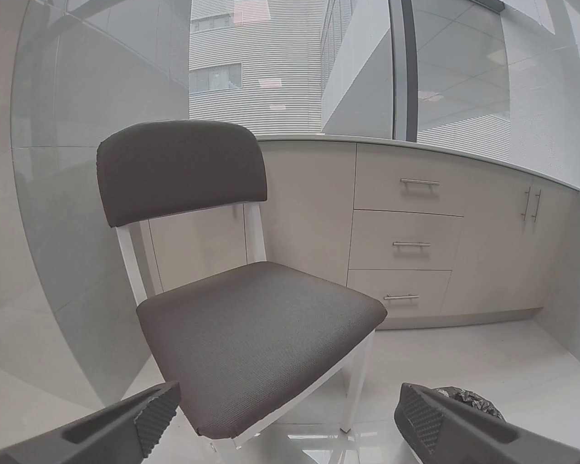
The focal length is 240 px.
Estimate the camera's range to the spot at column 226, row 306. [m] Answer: Roughly 0.399 m from the viewpoint.
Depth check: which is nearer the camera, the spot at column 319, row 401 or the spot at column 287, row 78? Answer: Should be the spot at column 319, row 401.
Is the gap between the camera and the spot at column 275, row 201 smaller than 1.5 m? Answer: Yes
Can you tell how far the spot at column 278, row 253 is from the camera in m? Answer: Close to 0.851 m.
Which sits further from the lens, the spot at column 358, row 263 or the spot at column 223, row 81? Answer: The spot at column 223, row 81 is further.
